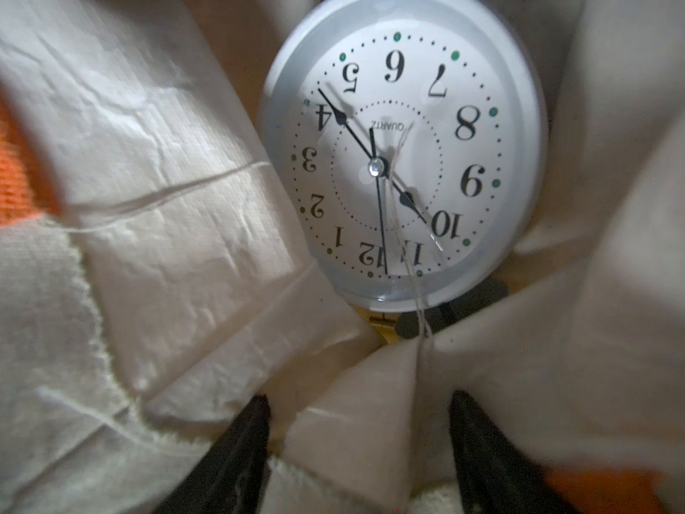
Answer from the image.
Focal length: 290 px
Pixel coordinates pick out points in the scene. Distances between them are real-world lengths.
Going straight from the spot at pixel (x=396, y=263) to the spot at pixel (x=353, y=275) covers 2 centimeters.
The spot at pixel (x=37, y=102) has a depth from the camera of 10 centimeters.
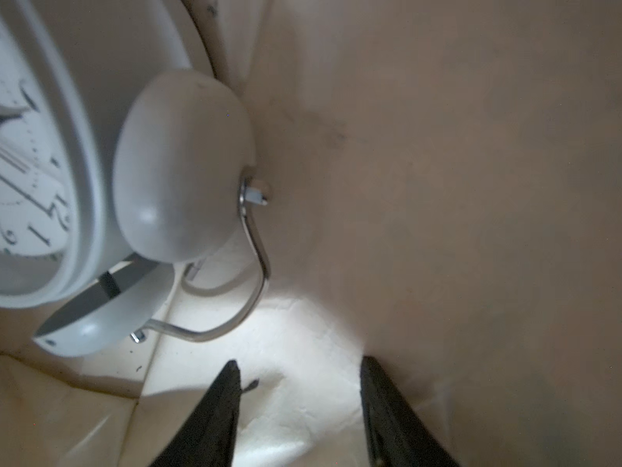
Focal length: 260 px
Going straight from the spot at pixel (x=391, y=143) to the spot at pixel (x=228, y=58) covers 6 centimeters.
The spot at pixel (x=228, y=58) has a depth from the camera of 9 centimeters.
